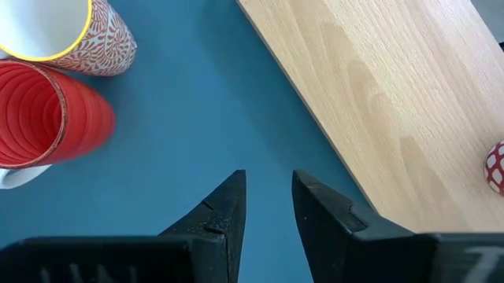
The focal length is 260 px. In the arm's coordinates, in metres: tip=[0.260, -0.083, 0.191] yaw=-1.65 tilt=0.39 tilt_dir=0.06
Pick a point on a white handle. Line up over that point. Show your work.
White handle: pixel (16, 179)
Spot straight below the gripper: (270, 161)
Offset right in the picture: about -0.236 m
Offset up in the picture: about -0.014 m
Picture right, in the arm's axes = (cos(yaw), sin(yaw)) = (cos(-1.65), sin(-1.65)) = (-0.079, -0.997)
Picture up, in the arm's axes = (-sin(yaw), cos(yaw)) = (0.997, -0.079)
Move = offset right * picture right + offset up * picture up = -0.236 * (-0.079, -0.997) + (-0.014) * (0.997, -0.079) = (0.005, 0.236) m
Goal = tip + move = (0.260, -0.083) + (0.005, 0.236) = (0.265, 0.153) m
Distance to move = sqrt(0.005^2 + 0.236^2) = 0.236 m
Lined up to begin with (within 0.02 m)? 0.236 >= 0.02, so no
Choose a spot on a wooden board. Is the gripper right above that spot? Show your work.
Wooden board: pixel (390, 62)
Spot straight below the gripper: (270, 161)
Offset right in the picture: about 0.121 m
Offset up in the picture: about 0.103 m
Picture right, in the arm's axes = (cos(yaw), sin(yaw)) = (cos(-1.65), sin(-1.65)) = (-0.079, -0.997)
Picture up, in the arm's axes = (-sin(yaw), cos(yaw)) = (0.997, -0.079)
Move = offset right * picture right + offset up * picture up = 0.121 * (-0.079, -0.997) + 0.103 * (0.997, -0.079) = (0.093, -0.129) m
Goal = tip + move = (0.260, -0.083) + (0.093, -0.129) = (0.353, -0.212) m
Distance to move = sqrt(0.093^2 + (-0.129)^2) = 0.159 m
Lined up (within 0.02 m)? 0.159 >= 0.02, so no
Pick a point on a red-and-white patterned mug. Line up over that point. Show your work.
Red-and-white patterned mug: pixel (64, 34)
Spot straight below the gripper: (270, 161)
Offset right in the picture: about -0.174 m
Offset up in the picture: about 0.112 m
Picture right, in the arm's axes = (cos(yaw), sin(yaw)) = (cos(-1.65), sin(-1.65)) = (-0.079, -0.997)
Picture up, in the arm's axes = (-sin(yaw), cos(yaw)) = (0.997, -0.079)
Move = offset right * picture right + offset up * picture up = -0.174 * (-0.079, -0.997) + 0.112 * (0.997, -0.079) = (0.125, 0.165) m
Goal = tip + move = (0.260, -0.083) + (0.125, 0.165) = (0.385, 0.082) m
Distance to move = sqrt(0.125^2 + 0.165^2) = 0.207 m
Lined up to begin with (within 0.02 m)? 0.207 >= 0.02, so no
